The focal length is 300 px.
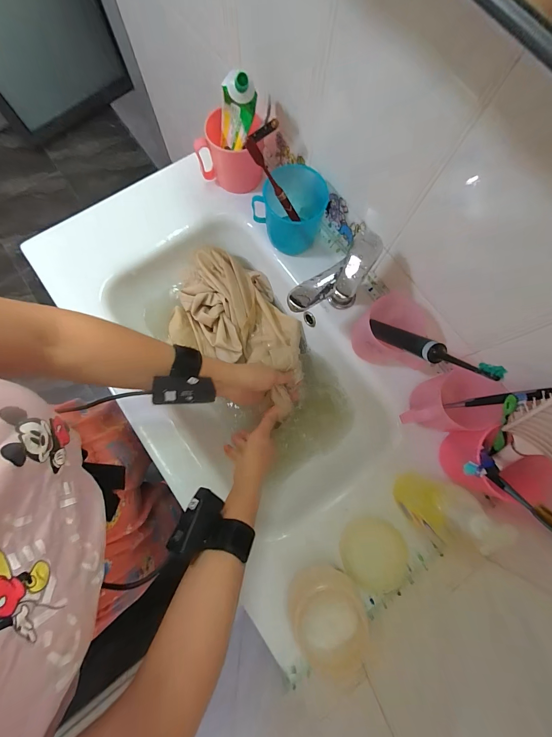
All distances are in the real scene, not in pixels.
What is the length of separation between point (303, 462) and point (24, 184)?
6.317ft

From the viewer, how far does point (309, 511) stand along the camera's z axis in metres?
0.474

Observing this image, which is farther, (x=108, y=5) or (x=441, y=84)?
(x=108, y=5)

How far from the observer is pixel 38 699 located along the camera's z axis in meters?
0.160

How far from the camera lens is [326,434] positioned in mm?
562

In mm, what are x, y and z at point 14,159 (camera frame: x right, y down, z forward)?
(-1285, -1028, 1484)

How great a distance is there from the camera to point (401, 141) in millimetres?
375

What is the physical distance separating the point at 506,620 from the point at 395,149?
540mm

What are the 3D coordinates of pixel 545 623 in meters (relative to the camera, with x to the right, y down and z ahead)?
(0.250, 0.237, 0.280)

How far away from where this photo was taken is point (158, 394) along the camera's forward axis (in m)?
0.343

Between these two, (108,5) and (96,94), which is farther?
(96,94)

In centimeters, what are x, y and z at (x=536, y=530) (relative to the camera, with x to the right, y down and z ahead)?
(30.2, 18.8, 35.1)

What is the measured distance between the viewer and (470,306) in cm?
38.7

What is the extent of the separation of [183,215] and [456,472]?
644 mm

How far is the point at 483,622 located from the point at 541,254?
1.229ft

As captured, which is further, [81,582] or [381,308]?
[381,308]

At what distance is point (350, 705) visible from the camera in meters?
0.343

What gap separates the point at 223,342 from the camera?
1.840ft

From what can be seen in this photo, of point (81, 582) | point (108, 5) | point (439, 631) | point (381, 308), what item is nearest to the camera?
point (81, 582)

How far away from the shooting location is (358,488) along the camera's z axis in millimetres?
486

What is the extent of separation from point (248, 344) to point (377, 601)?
458mm

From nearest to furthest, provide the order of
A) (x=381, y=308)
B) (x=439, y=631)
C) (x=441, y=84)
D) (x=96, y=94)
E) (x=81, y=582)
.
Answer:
1. (x=81, y=582)
2. (x=441, y=84)
3. (x=439, y=631)
4. (x=381, y=308)
5. (x=96, y=94)

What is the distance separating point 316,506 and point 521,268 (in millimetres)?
409
